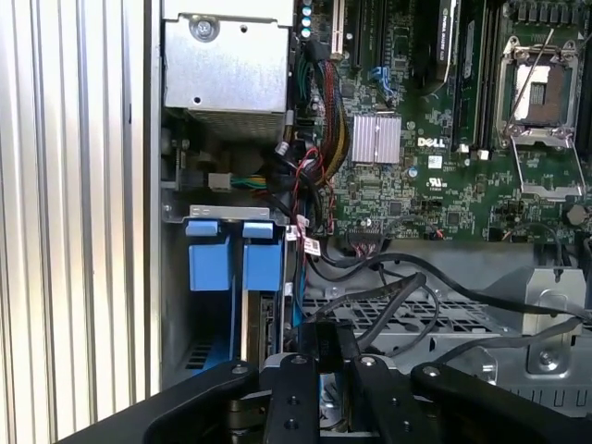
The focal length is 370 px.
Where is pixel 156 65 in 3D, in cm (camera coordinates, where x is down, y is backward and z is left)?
(-8.1, -18.2, 6.9)

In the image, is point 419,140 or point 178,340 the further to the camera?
point 419,140

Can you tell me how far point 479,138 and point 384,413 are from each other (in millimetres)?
314

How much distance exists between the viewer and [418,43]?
31.5cm

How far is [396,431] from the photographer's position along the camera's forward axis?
7.6 cm

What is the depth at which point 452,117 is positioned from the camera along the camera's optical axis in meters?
0.343

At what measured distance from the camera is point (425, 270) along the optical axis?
37.1cm

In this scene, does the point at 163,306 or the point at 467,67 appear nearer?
the point at 163,306

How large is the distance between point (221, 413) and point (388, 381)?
0.046 metres

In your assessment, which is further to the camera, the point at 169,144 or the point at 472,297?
the point at 472,297

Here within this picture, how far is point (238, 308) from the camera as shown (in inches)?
9.49

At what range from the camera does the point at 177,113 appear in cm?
20.1

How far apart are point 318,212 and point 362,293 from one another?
0.377 feet

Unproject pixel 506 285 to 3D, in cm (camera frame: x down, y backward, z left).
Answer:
(4.9, -30.5, -17.7)

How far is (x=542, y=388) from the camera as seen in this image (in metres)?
0.288

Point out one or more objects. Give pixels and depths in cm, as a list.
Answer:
- motherboard [416,157]: 34.5 cm

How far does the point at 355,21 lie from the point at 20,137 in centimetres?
32.6

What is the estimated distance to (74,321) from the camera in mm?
357
